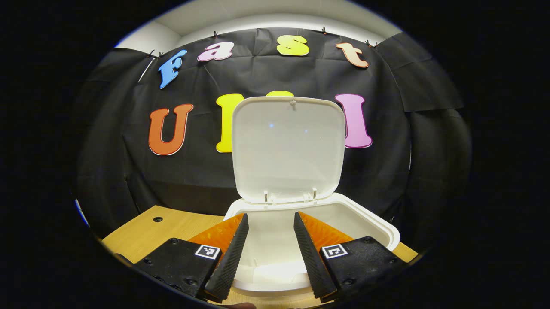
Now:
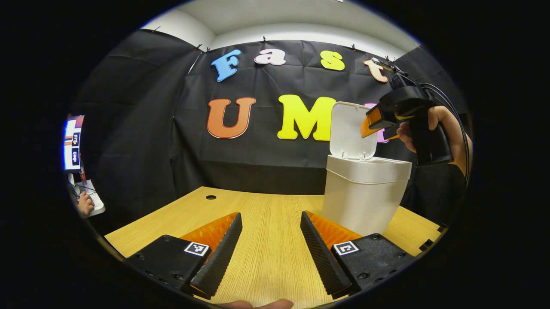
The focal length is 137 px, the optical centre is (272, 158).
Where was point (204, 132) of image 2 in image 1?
[147, 149]
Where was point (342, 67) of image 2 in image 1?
[305, 51]
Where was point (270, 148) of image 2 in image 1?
[209, 165]
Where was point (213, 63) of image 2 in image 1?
[160, 69]
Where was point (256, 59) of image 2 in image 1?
[199, 57]
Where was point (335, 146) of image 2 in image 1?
[247, 185]
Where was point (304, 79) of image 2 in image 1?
[251, 71]
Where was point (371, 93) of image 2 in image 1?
[346, 82]
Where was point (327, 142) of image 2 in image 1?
hidden
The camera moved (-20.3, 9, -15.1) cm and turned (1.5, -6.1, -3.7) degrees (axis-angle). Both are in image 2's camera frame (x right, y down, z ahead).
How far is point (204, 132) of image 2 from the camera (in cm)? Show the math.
Match in image 1: (147, 149)
Lens distortion: too large to triangulate
Estimated depth: about 71.6 cm
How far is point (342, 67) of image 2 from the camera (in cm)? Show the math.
Match in image 1: (305, 51)
Lens distortion: too large to triangulate
Estimated depth: about 65.5 cm
